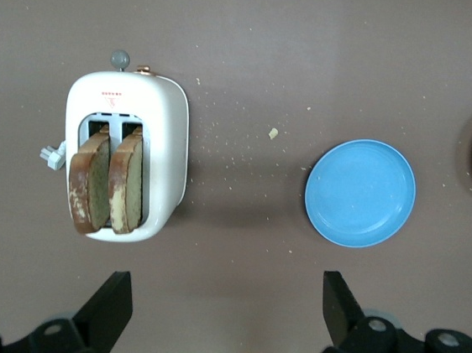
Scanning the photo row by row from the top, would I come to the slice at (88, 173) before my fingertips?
yes

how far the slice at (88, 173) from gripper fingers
0.243 meters

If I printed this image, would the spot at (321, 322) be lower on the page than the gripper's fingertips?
yes

